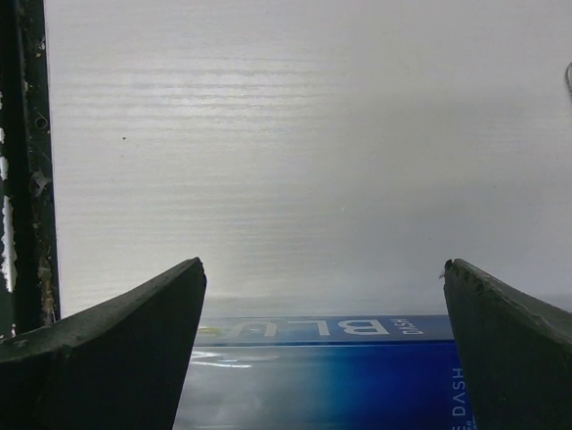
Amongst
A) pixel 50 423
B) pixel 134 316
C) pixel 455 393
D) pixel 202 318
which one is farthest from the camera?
pixel 202 318

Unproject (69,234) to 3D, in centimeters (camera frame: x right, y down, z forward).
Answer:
(-10.8, 1.0, 22.4)

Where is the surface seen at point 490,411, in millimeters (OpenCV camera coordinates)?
(53, 51, 103)

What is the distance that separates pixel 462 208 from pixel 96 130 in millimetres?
195

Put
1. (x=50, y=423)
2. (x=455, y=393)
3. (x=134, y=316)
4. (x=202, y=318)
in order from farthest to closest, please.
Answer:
(x=202, y=318) → (x=455, y=393) → (x=134, y=316) → (x=50, y=423)

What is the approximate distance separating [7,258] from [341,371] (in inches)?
6.89

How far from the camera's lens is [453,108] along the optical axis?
0.727ft

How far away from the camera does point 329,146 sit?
0.222 meters

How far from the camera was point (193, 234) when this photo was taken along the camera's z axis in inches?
8.75

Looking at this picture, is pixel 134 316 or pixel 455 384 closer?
pixel 134 316

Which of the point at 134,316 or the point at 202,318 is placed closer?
the point at 134,316

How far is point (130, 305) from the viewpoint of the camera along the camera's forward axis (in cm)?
10.3

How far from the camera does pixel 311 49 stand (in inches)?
8.83

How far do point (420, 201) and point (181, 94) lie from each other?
0.450 feet

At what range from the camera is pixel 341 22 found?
0.736ft

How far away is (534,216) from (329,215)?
0.370 ft

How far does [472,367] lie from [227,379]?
94mm

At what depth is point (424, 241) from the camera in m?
0.219

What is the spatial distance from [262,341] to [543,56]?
0.696 feet

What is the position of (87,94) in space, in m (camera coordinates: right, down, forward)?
(-0.100, -0.061, 0.226)

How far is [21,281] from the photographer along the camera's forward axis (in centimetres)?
22.5

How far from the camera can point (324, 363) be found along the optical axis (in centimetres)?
16.5

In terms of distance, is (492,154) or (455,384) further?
(492,154)
